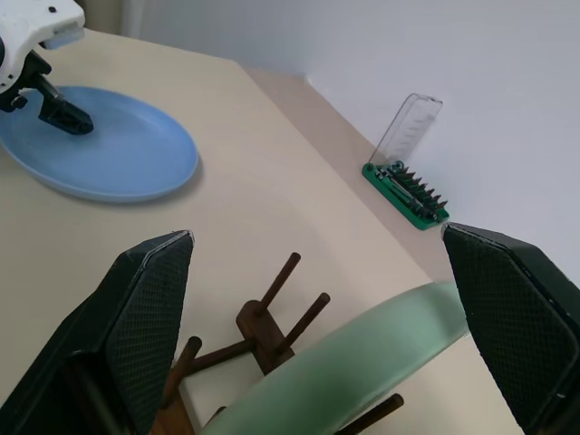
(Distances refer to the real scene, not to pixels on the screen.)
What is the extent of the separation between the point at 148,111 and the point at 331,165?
300 mm

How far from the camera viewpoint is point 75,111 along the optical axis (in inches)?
14.10

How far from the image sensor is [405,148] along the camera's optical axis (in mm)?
689

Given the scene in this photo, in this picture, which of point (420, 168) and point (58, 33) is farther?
point (420, 168)

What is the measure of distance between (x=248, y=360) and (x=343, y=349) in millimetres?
211

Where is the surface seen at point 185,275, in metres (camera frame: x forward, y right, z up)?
(0.097, -0.027, -0.016)

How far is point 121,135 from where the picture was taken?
40.9cm

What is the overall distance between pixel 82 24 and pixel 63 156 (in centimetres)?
12.2

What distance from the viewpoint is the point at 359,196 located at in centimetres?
56.8

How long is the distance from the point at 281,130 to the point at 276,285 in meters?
0.395

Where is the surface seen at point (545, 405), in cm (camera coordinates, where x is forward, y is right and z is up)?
(6.4, 4.7, -3.4)

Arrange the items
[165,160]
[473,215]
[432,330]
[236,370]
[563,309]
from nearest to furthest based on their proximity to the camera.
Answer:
[563,309] → [432,330] → [236,370] → [165,160] → [473,215]

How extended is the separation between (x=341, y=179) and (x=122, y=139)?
32.4cm

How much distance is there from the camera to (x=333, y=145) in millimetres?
663

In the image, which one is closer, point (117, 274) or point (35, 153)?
point (117, 274)

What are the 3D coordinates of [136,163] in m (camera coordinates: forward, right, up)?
(0.388, -0.162, 0.058)

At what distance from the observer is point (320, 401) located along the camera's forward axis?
86mm

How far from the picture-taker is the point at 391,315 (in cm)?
10.2

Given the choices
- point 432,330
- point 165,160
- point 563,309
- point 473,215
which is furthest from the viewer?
point 473,215

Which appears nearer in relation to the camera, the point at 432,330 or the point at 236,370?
the point at 432,330

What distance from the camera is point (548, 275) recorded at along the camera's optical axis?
0.220 feet

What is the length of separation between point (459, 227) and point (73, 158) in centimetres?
36.7

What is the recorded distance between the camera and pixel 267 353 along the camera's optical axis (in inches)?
10.89
